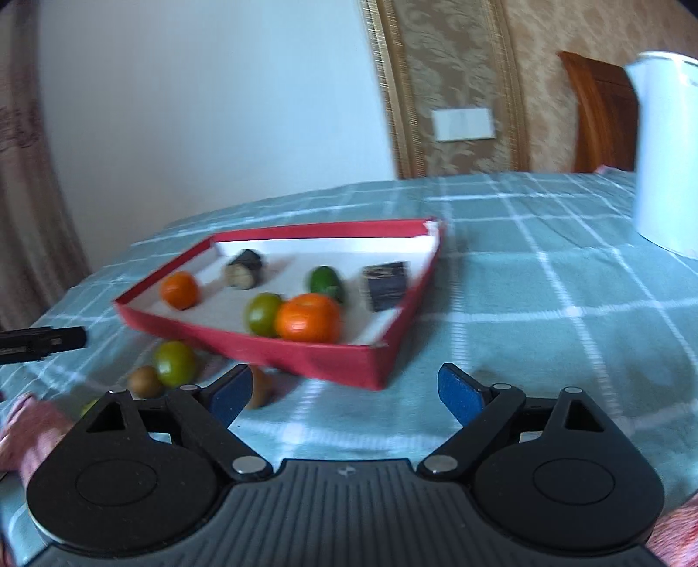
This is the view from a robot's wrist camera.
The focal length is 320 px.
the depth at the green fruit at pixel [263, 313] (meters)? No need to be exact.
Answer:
0.23
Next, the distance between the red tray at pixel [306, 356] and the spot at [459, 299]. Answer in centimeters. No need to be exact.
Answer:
13
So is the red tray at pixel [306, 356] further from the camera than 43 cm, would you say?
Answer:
no
